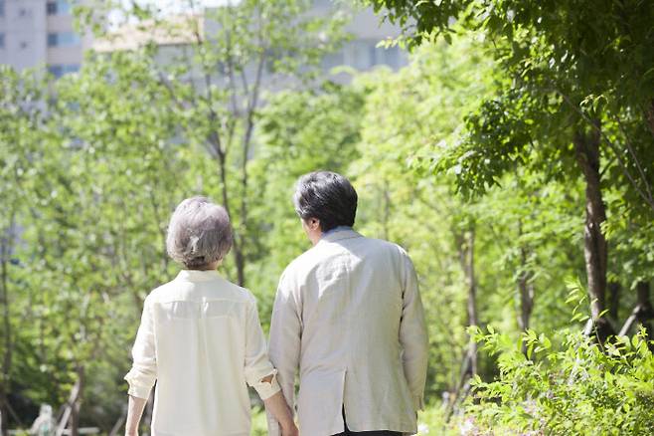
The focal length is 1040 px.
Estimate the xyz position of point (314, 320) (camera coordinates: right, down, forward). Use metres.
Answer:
(-0.05, 0.45, 4.54)

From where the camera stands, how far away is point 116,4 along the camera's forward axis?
17.6m

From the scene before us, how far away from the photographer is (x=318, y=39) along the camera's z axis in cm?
1900

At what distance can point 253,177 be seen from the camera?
94.4 ft

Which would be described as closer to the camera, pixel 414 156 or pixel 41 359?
pixel 414 156

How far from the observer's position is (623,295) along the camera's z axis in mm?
17391

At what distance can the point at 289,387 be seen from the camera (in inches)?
183

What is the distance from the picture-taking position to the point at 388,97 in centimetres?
1791

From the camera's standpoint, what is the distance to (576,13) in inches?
236

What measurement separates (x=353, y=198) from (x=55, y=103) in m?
18.6

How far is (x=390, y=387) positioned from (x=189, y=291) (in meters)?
0.97

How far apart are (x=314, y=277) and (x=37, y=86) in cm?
1841

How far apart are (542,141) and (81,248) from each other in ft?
52.8

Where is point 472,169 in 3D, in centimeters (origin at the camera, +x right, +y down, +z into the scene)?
(103, -34, 733)

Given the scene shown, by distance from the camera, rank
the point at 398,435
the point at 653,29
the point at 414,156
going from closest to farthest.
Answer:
the point at 398,435 → the point at 653,29 → the point at 414,156

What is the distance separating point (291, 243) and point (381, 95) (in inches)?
359

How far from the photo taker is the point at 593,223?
840 cm

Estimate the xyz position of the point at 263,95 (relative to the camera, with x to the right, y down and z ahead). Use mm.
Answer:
(-1173, -2282, 19297)

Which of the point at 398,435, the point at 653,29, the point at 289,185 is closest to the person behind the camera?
the point at 398,435

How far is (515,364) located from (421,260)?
1653 cm

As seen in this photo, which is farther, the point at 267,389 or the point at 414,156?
the point at 414,156

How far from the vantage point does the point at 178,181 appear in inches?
820

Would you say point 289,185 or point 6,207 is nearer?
point 6,207
